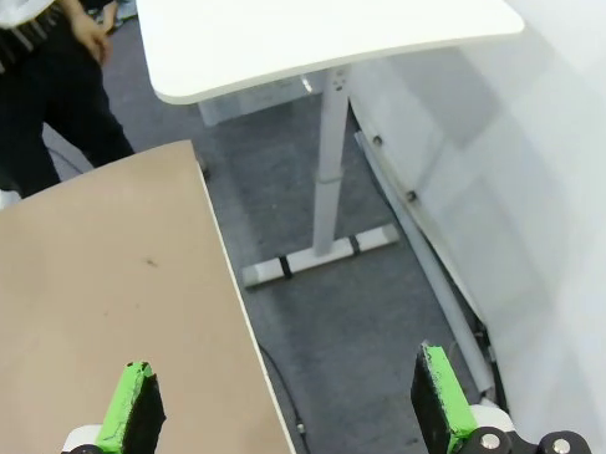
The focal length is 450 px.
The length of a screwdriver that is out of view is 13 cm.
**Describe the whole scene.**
A white table with a grey metal leg stands on a grey floor beside a pale wall, with a tan tabletop in the left foreground. Part of a person in dark trousers is visible at the upper left. Two green-and-black gripper fingers show at the bottom edge.

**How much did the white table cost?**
The photo can't tell me the white table's price.

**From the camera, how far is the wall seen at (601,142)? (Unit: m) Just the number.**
0.663

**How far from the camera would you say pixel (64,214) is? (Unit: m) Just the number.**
0.465

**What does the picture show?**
It shows a downward view of a tan tabletop and a white table near a pale wall, with gripper fingers at the bottom edge.

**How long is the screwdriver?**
The screwdriver is 13 cm long.

